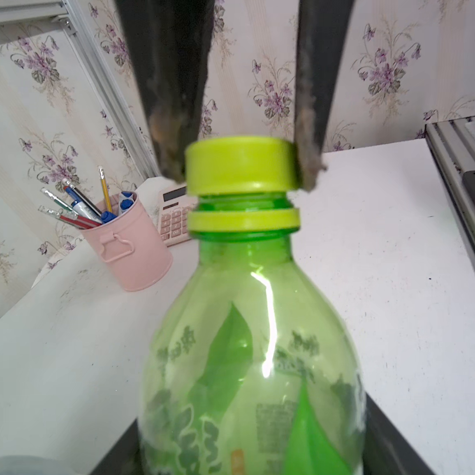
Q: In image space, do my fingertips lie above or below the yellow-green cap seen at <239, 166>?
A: below
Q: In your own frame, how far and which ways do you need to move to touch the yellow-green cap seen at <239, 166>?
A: left 5 millimetres, then up 74 millimetres, then forward 5 millimetres
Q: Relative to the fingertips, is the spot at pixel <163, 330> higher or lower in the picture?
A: higher
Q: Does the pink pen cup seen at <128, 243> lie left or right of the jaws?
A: left
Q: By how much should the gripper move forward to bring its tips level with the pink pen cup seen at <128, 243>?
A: around 281 millimetres
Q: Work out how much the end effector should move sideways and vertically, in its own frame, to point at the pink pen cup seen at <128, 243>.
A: left 185 millimetres, then down 85 millimetres
